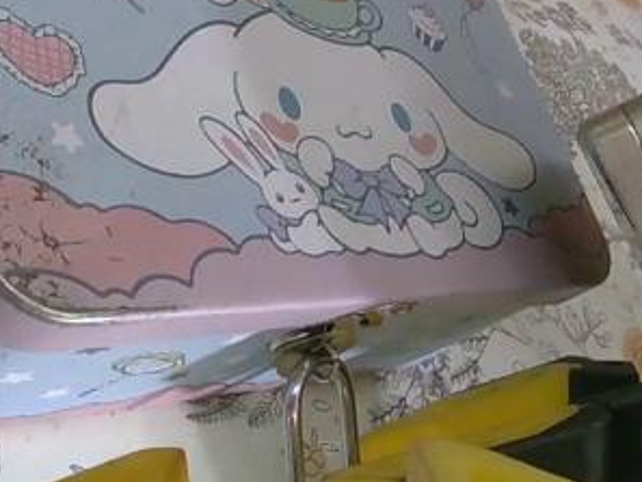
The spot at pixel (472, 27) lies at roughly 244 mm from the camera.
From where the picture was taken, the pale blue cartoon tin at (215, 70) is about 169 mm away.
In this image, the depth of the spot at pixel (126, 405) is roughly 202 mm.
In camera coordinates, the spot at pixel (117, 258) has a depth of 136 mm.
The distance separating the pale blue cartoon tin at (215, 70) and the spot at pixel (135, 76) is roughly 20 mm.
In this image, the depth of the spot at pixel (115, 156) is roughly 144 mm.
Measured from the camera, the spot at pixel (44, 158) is 135 mm away.
